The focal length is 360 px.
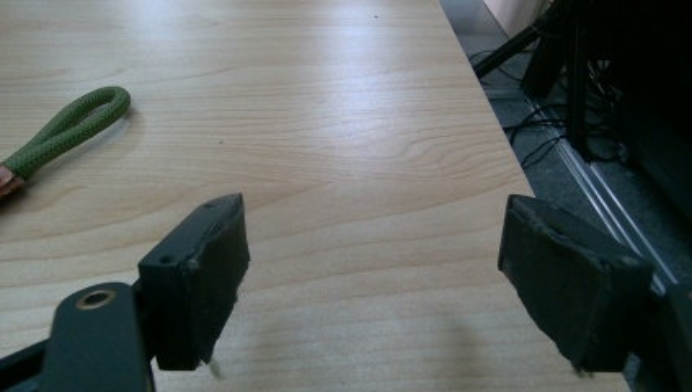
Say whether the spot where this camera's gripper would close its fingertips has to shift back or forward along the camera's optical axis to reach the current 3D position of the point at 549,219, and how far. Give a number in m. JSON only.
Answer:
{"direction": "back", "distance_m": 0.033}

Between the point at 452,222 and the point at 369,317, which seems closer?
the point at 369,317

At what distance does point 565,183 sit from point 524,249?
1176 mm

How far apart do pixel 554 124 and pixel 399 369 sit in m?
1.37

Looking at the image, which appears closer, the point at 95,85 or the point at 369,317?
the point at 369,317

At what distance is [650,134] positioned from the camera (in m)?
0.93

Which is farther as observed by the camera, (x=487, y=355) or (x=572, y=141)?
(x=572, y=141)

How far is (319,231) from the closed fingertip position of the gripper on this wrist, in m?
0.03

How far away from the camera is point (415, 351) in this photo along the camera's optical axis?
4.33 inches

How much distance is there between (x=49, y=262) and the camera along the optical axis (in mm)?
129

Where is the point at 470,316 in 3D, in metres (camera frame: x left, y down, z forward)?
(-0.042, 0.040, 0.117)

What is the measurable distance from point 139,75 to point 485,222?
208mm

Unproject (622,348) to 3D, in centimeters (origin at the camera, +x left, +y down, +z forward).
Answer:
(-5.1, 2.8, 6.5)

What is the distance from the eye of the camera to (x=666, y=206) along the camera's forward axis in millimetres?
994

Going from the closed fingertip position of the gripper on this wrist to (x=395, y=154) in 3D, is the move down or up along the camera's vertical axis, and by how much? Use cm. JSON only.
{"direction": "up", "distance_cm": 2.6}

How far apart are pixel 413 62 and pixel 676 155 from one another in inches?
40.07

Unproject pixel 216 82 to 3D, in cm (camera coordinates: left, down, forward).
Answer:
(7.5, -6.6, 20.5)

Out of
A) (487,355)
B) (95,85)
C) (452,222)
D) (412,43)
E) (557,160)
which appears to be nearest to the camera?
(487,355)

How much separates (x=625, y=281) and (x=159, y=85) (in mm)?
224

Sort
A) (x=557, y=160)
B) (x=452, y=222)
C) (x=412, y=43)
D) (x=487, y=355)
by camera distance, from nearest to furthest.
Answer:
(x=487, y=355) < (x=452, y=222) < (x=412, y=43) < (x=557, y=160)

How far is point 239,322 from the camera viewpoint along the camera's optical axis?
0.12m

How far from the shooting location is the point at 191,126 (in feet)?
0.59

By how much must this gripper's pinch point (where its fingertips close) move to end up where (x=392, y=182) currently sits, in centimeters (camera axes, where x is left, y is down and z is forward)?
(-1.2, -1.2, 4.3)

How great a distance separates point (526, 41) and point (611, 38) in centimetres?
23.4

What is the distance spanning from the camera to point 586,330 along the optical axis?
0.07 m

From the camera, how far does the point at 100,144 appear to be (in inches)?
6.70

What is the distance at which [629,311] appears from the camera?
0.06 m
